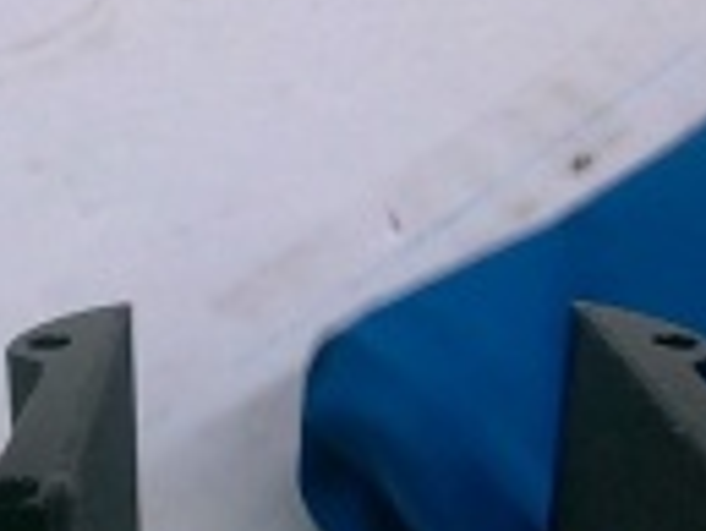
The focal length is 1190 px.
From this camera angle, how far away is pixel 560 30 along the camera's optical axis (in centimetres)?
19.2

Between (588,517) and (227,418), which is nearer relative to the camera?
(588,517)

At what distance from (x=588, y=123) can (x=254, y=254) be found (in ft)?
0.181

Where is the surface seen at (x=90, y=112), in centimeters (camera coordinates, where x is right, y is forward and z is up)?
(-3.8, 17.3, 2.2)

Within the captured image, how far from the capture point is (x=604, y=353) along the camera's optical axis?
10.2 cm

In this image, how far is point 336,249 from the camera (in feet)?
0.540

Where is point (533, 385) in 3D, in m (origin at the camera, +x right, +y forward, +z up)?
(0.020, 0.132, -0.013)

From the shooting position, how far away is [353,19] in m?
0.189

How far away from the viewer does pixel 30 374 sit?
0.097m

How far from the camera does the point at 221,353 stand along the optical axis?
0.503ft

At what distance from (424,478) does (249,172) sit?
6.9 centimetres

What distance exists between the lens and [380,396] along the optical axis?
0.396 ft

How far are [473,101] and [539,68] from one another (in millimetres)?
13

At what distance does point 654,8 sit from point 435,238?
0.194ft

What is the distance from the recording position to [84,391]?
91mm

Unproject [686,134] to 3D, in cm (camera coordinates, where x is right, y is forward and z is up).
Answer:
(4.7, 17.9, 1.8)

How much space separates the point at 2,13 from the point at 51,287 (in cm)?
5.1

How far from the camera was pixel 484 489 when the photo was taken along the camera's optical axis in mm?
116
